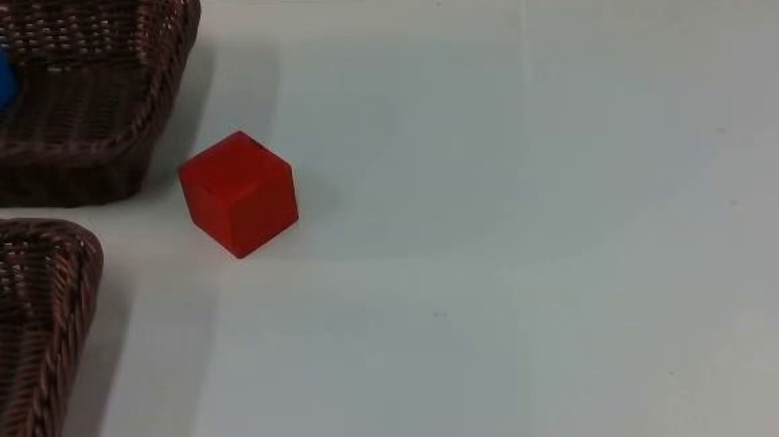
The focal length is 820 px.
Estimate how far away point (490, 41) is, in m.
0.670
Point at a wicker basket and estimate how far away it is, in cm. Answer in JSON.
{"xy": [100, 49], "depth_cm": 61.4}
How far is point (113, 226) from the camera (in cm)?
53.4
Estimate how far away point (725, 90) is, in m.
0.628
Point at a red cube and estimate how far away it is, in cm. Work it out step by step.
Pixel: (237, 184)
Endpoints: (211, 148), (271, 238)
Size in pixels = sqrt((271 - 211)^2 + (238 - 148)^2) = 108 px
Physical size ≈ 6.6 cm
Depth = focal length * physical size / size in pixels = 820 * 6.6 / 108 = 50.1 cm
